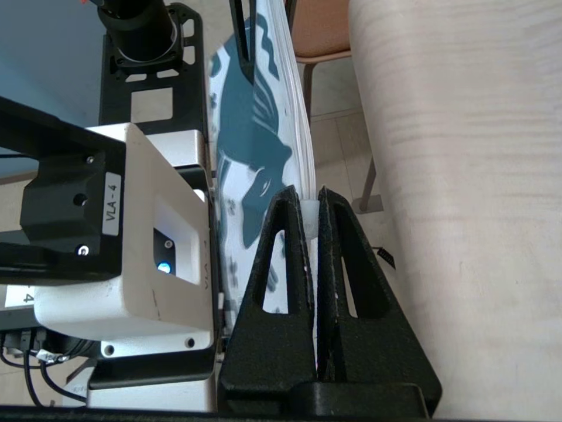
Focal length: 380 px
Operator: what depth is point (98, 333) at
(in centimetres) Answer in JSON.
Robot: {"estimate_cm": 29}
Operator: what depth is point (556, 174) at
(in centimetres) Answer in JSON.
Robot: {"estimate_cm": 29}
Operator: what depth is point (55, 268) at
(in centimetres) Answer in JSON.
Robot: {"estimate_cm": 20}
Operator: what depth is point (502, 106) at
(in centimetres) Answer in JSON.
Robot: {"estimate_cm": 31}
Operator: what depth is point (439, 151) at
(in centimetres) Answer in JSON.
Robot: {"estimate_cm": 31}
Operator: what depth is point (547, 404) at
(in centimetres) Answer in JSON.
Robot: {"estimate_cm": 24}
